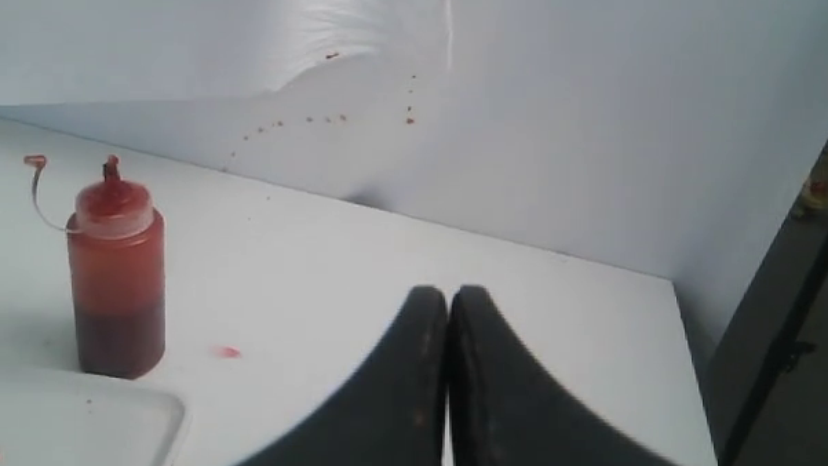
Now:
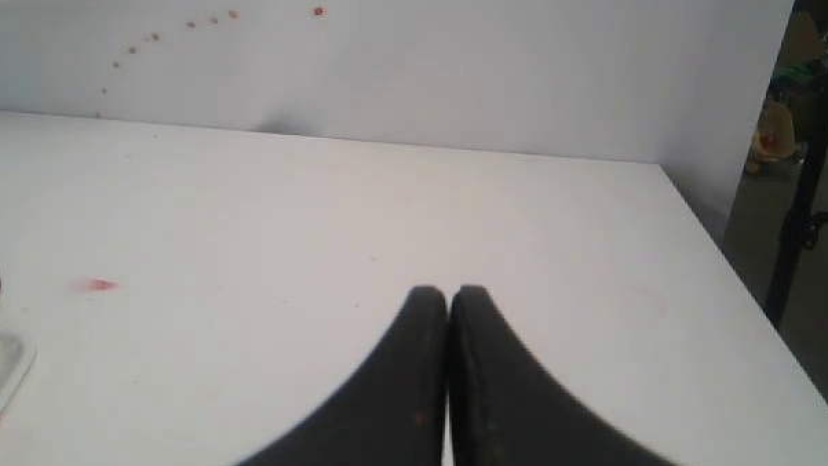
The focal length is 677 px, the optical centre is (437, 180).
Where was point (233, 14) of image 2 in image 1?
[343, 117]
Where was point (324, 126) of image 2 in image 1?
[400, 206]
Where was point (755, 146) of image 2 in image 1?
[804, 191]
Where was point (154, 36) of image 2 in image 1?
[279, 123]
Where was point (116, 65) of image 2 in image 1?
[246, 138]
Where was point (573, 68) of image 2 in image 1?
[611, 198]
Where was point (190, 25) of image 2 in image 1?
[309, 120]
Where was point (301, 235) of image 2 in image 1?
[373, 320]
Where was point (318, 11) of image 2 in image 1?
[409, 121]
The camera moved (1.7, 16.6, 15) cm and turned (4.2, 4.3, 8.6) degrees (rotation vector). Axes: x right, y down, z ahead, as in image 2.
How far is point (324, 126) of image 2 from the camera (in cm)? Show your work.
Same point in image 1: (400, 206)
Lens distortion: small
Corrected for the turn = (400, 206) rotated by (-4.2, -4.3, -8.6) degrees = (357, 265)
Parallax in y = 265 − 126 = 139 px
Pixels from centre = 265 − 180 = 85 px
Depth = (focal length × move down − pixels from centre × move ahead) ÷ parallax = (677 × 16.6 − 85 × 15) ÷ 139 = (11238.2 − 1275) ÷ 139 = 9963.2 ÷ 139 = 71.7 cm
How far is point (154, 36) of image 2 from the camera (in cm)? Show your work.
Same point in image 1: (279, 123)
Lens distortion: small
Corrected for the turn = (279, 123) rotated by (-4.2, -4.3, -8.6) degrees = (222, 200)
Parallax in y = 200 − 36 = 164 px
Pixels from centre = 200 − 180 = 20 px
Depth = (focal length × move down − pixels from centre × move ahead) ÷ parallax = (677 × 16.6 − 20 × 15) ÷ 164 = (11238.2 − 300) ÷ 164 = 10938.2 ÷ 164 = 66.7 cm
